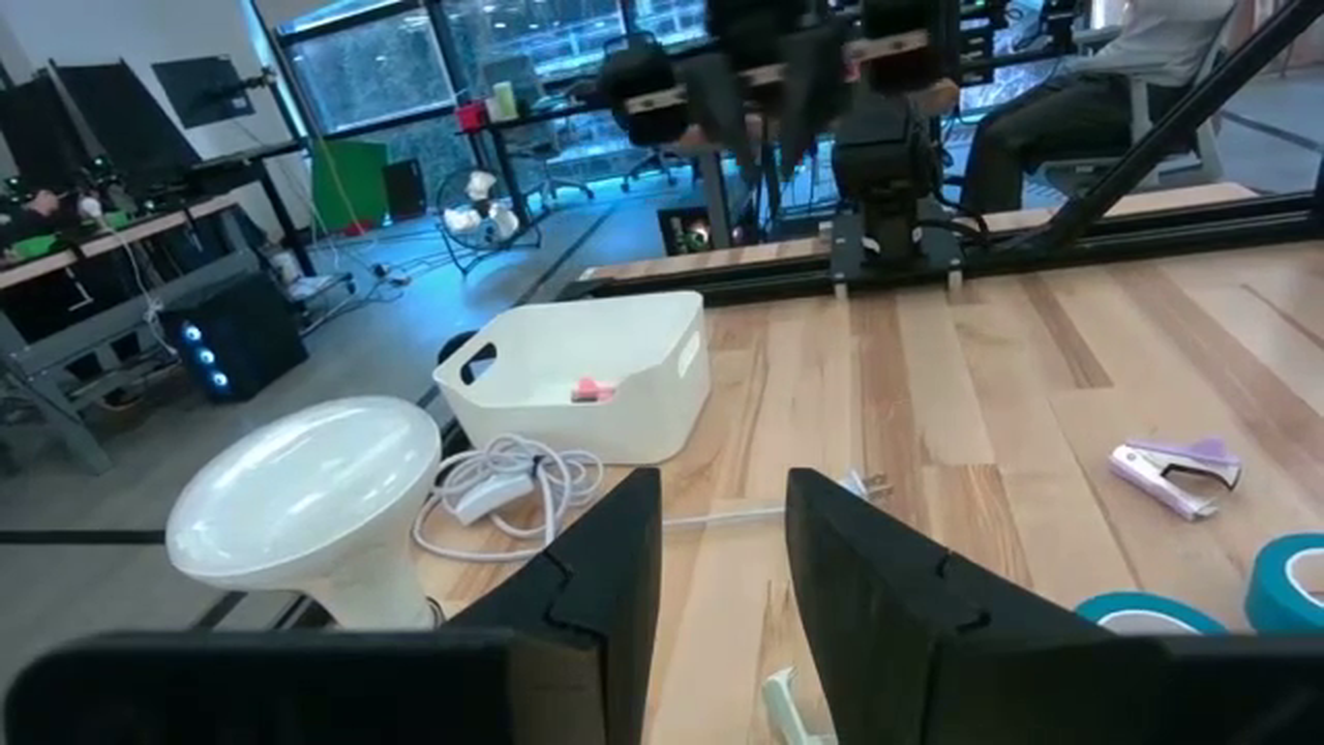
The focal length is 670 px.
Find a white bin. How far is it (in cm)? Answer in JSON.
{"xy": [627, 342], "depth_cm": 58.6}
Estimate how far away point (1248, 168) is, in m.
2.684
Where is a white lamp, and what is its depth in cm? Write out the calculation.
Pixel: (292, 518)
Edges: (175, 508), (415, 514)
Span in the image = √((415 − 175)² + (514 − 508)²) = 240 px
Real span ≈ 8.0 cm
Depth = focal length × real span ÷ span in the image = 670 × 8.0 ÷ 240 = 22.3 cm
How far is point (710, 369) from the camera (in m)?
0.600
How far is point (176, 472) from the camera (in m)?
2.545
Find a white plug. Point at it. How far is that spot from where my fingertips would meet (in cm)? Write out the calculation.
Where the fingertips would meet: pixel (728, 496), depth ≈ 11.0 cm
White plug: pixel (507, 487), depth ≈ 45.7 cm
Ahead = object depth − fingertip depth = 45.7 − 11.0 = 34.7 cm
Right of the fingertips ≈ -11.8 cm
Down from the fingertips ≈ 5.4 cm
Total distance = √(ahead² + right² + down²) = √(34.7² + (-11.8)² + 5.4²) = 37.0 cm
